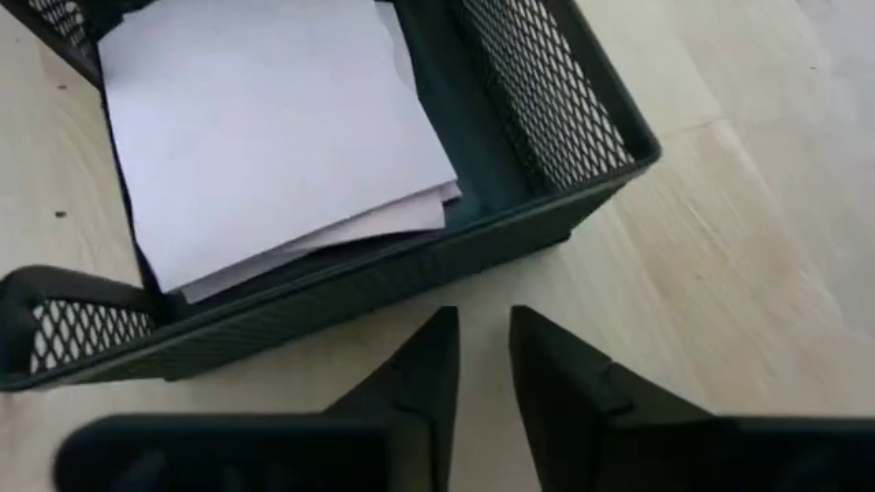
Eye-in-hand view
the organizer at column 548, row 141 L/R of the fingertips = right
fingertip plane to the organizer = 0.6in
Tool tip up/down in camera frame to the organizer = up
